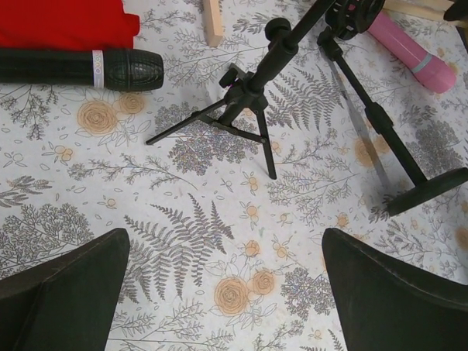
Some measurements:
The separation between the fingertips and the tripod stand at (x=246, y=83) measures 8 inches.
